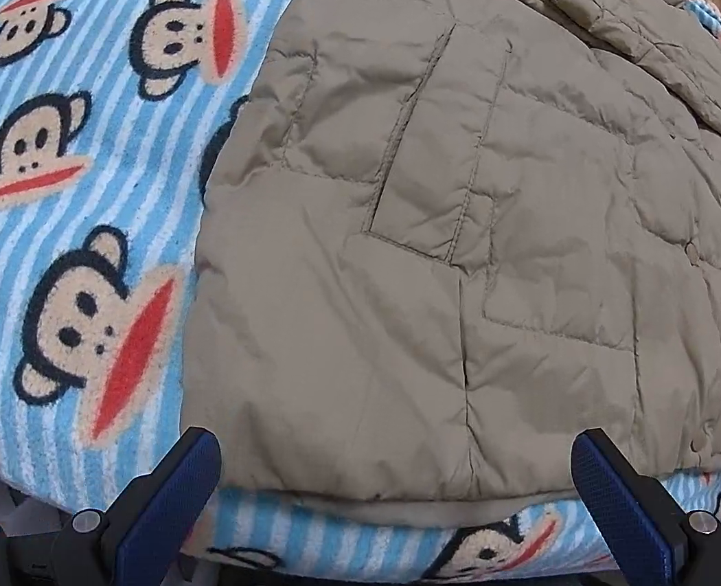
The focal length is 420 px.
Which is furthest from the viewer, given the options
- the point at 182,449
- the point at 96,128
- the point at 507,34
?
the point at 507,34

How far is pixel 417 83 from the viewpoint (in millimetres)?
185

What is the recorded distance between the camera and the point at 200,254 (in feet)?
0.521

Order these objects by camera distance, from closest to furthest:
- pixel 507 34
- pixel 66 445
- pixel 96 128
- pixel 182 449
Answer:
pixel 182 449
pixel 66 445
pixel 96 128
pixel 507 34

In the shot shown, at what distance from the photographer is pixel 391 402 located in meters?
0.152

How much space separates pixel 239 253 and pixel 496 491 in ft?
0.456

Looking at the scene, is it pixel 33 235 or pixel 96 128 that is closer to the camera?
pixel 33 235

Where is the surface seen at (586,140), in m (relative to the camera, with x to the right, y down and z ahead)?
(0.125, -0.087, 0.203)

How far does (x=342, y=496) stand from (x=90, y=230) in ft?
0.508

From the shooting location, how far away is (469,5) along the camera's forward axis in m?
0.217

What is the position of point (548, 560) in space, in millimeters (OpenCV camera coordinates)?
(104, 151, 188)

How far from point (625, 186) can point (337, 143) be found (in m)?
0.163

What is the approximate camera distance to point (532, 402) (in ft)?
0.535

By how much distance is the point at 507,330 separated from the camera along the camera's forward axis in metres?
0.168

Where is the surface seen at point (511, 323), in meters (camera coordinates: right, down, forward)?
(0.063, 0.013, 0.169)

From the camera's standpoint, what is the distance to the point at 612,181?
20.2 centimetres

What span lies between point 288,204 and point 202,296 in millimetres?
50

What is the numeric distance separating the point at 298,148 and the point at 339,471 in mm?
132

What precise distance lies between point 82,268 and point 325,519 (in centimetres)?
14.7

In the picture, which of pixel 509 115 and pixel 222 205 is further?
pixel 509 115

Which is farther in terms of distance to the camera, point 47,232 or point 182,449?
point 47,232

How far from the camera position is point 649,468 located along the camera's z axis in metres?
0.174

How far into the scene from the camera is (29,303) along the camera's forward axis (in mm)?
141
